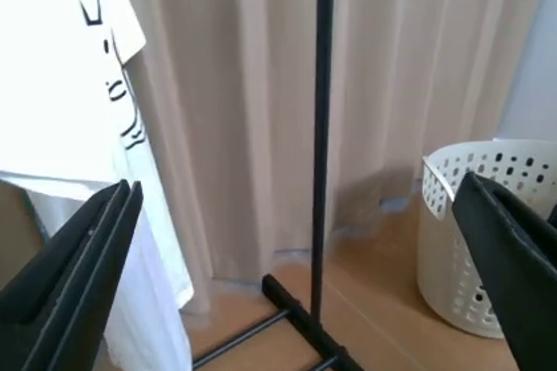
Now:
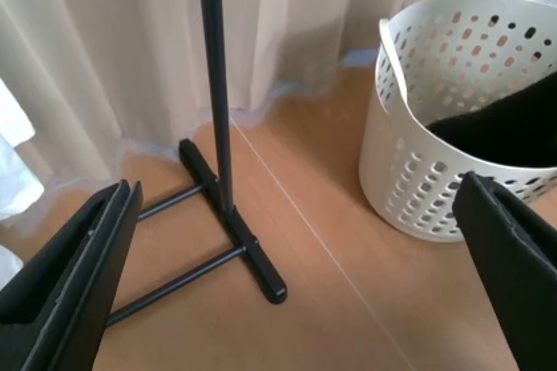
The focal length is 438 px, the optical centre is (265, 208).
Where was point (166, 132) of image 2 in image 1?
[255, 266]
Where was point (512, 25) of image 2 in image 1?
[514, 158]
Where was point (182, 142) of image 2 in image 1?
[265, 277]
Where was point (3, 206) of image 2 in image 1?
[172, 303]
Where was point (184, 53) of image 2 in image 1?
[269, 203]
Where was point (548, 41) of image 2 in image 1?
[545, 166]
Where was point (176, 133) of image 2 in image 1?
[261, 268]
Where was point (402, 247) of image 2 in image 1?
[475, 348]
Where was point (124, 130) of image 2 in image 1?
[216, 271]
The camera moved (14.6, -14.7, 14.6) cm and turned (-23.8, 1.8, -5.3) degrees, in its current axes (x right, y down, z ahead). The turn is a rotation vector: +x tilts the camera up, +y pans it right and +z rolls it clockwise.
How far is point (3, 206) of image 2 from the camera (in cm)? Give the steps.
Same point in image 1: (172, 303)
Lens distortion: small
Without the rotation = (172, 303) rotated by (23.8, -1.8, 5.3) degrees = (157, 109)
Disparity in x = 157 - 3 = 154 px
Pixels from centre = 157 - 265 = -108 px
Depth = (focal length × move right - pixels from centre × move ahead) / disparity = (438 × 14.6 - (-108) × 14.6) / 154 = (6394.8 - (-1576.8)) / 154 = 7971.6 / 154 = 51.8 cm
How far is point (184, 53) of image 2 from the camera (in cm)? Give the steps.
Same point in image 1: (269, 203)
Lens distortion: small
Without the rotation = (269, 203) rotated by (23.8, -1.8, 5.3) degrees = (264, 9)
Disparity in x = 264 - 184 = 80 px
Pixels from centre = 264 - 265 = -1 px
Depth = (focal length × move right - pixels from centre × move ahead) / disparity = (438 × 14.6 - (-1) × 14.6) / 80 = (6394.8 - (-14.6)) / 80 = 6409.4 / 80 = 80.1 cm
